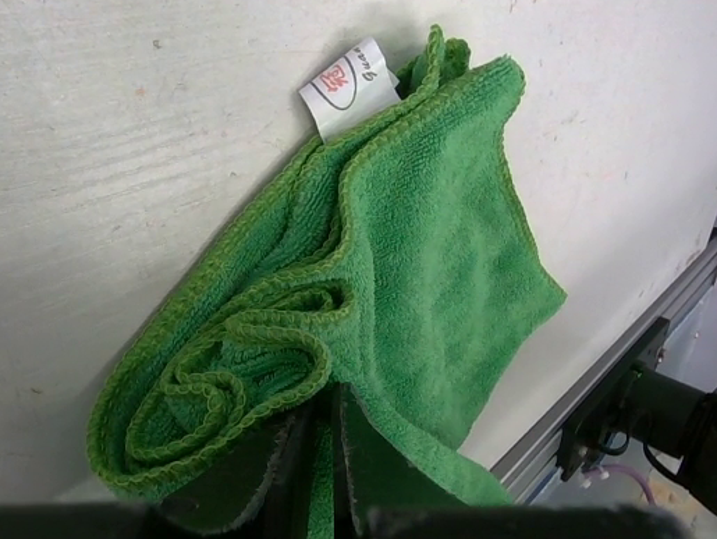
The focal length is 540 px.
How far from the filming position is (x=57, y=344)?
0.378 feet

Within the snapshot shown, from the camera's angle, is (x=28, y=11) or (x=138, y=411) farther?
(x=138, y=411)

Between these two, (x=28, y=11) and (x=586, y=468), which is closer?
(x=28, y=11)

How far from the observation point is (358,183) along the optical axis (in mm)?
148

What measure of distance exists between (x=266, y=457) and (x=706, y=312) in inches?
30.06

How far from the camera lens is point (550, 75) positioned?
23.0 centimetres

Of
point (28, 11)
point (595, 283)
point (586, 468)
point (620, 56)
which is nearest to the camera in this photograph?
point (28, 11)

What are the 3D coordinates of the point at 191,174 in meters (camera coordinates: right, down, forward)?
(-0.039, -0.022, 0.126)

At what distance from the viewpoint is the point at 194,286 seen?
133 mm

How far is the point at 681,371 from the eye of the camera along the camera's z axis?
0.752m

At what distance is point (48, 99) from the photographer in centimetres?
10.1

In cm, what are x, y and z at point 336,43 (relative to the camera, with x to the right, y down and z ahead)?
(-0.6, -5.9, 14.4)

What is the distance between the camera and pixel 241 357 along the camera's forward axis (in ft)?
0.428

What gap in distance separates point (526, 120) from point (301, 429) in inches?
6.76

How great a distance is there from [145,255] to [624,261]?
1.190ft

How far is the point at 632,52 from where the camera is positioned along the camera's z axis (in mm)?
283

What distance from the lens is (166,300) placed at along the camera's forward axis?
132 millimetres

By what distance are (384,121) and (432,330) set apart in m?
0.081

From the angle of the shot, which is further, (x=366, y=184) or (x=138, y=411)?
(x=366, y=184)

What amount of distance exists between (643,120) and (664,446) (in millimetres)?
275

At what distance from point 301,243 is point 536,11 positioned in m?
0.136

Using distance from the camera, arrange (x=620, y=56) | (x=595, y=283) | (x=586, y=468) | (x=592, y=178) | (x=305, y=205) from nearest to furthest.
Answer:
(x=305, y=205) < (x=620, y=56) < (x=592, y=178) < (x=595, y=283) < (x=586, y=468)

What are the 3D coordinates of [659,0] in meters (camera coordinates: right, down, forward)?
(0.155, -0.139, 0.286)
